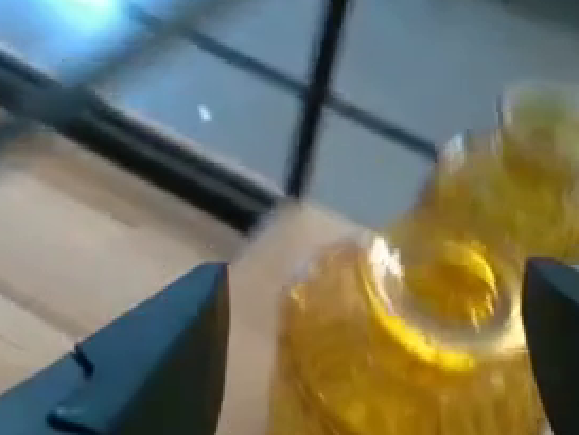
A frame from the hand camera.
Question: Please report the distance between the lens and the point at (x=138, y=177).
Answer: Its depth is about 14.7 inches.

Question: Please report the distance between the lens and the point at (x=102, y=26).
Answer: Its depth is about 79.6 inches.

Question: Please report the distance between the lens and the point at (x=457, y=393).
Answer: Its depth is about 6.3 inches.

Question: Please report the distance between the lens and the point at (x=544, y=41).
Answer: Its depth is about 99.0 inches.

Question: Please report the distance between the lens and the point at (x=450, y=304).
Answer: Its depth is about 6.3 inches.

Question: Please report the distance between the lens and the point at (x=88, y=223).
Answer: Its depth is about 13.6 inches.

